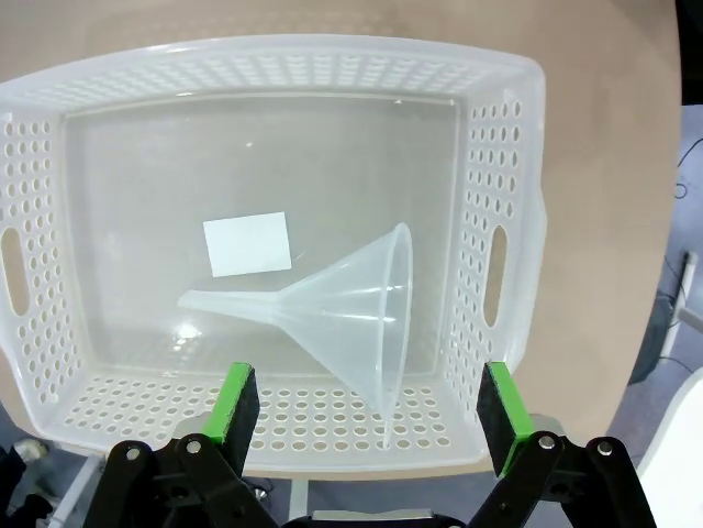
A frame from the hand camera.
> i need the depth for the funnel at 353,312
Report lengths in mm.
Close to 240 mm.
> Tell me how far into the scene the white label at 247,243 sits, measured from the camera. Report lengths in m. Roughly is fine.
Around 0.24 m.
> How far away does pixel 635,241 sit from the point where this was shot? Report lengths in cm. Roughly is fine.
Roughly 26 cm from the viewpoint.
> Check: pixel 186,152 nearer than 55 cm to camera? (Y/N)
Y.
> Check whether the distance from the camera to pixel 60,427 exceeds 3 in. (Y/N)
Y.
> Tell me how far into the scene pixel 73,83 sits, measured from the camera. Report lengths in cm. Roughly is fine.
Roughly 14 cm from the viewpoint.
